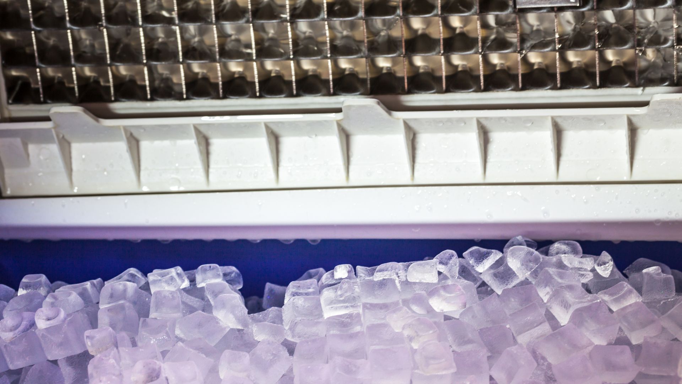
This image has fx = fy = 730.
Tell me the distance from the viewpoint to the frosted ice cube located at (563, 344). The frosted ice cube located at (563, 344) sits about 32.6 centimeters away.
